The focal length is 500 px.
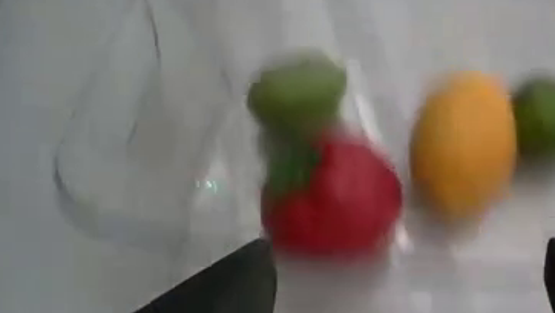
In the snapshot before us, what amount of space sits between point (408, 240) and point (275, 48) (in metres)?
0.166

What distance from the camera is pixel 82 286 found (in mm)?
270

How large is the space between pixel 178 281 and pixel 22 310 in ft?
0.246

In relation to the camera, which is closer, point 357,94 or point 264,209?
point 264,209

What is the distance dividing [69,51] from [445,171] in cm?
26.6

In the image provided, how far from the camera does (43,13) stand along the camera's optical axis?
0.390m

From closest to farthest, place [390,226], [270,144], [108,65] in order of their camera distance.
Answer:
[390,226], [270,144], [108,65]

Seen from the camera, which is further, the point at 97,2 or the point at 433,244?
the point at 97,2

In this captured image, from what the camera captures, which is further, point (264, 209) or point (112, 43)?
point (112, 43)

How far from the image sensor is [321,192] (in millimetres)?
223

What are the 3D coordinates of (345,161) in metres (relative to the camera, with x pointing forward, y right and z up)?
(0.226, 0.032, -0.003)

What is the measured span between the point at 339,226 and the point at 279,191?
33 mm

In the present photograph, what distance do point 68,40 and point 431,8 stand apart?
0.257 m

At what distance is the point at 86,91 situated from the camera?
1.130 feet

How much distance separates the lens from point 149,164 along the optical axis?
0.308 meters

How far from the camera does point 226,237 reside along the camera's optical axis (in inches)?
10.86

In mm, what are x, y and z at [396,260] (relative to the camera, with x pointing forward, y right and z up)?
(258, 64, -55)

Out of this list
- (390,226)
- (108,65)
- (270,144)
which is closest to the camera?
(390,226)

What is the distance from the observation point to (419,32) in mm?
351

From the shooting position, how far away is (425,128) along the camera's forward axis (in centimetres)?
25.2

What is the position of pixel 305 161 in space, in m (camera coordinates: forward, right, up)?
(0.233, 0.014, -0.003)

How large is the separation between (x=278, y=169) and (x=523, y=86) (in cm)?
14.9

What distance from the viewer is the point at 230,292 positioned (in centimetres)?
8.2
